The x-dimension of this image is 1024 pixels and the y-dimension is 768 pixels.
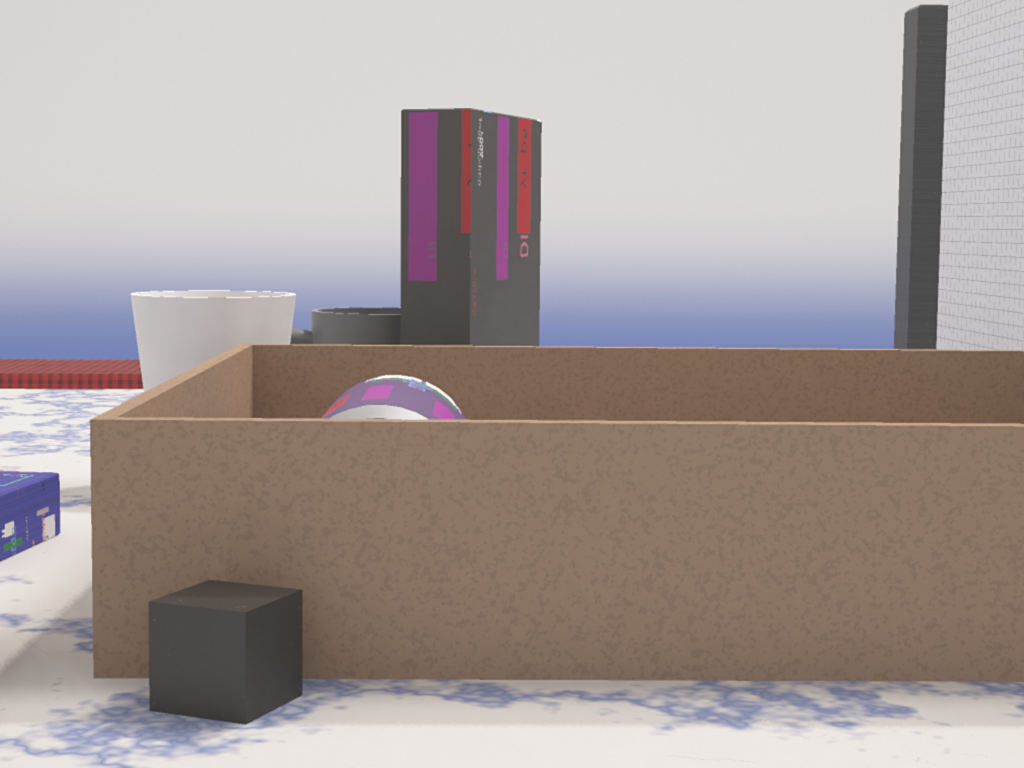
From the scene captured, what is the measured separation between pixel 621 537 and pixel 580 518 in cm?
1.3

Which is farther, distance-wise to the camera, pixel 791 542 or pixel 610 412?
pixel 610 412

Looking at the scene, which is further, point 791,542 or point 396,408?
point 396,408

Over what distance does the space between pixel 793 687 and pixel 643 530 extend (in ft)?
0.204

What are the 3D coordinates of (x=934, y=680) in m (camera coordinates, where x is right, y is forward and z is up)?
(0.123, 0.481, -0.086)

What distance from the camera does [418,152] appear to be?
803mm

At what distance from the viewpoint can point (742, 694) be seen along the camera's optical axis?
466 millimetres

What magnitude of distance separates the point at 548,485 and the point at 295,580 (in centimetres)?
7.8

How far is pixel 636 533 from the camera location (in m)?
0.475

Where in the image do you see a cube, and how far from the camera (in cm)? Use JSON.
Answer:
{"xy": [225, 650], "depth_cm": 43.4}

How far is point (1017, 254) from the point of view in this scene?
1175mm

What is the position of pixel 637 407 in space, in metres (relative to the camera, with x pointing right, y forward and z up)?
(0.058, 0.768, -0.011)

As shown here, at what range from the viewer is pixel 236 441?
470mm

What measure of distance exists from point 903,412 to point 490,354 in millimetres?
194

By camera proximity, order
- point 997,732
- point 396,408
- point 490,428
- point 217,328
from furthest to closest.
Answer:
point 217,328, point 396,408, point 490,428, point 997,732

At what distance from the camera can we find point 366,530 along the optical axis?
47.4 cm

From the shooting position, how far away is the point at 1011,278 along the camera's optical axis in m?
1.186

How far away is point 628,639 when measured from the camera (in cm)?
47.8
